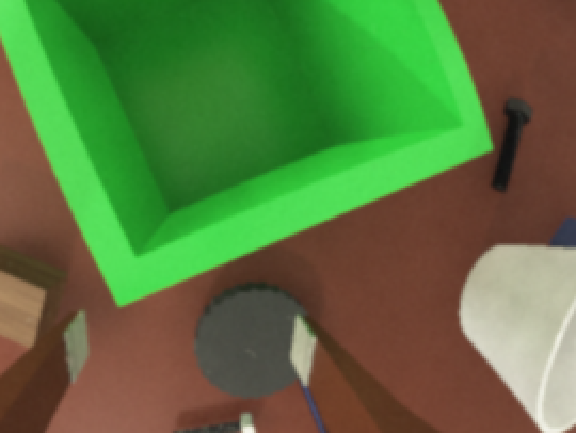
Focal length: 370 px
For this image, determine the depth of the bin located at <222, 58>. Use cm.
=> around 14.6 cm
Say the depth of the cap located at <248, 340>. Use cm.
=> around 15.3 cm
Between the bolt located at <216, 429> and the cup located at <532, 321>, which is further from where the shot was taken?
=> the bolt
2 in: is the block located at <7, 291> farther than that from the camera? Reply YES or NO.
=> YES
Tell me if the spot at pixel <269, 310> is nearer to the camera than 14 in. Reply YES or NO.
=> YES
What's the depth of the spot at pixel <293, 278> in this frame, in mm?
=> around 167 mm
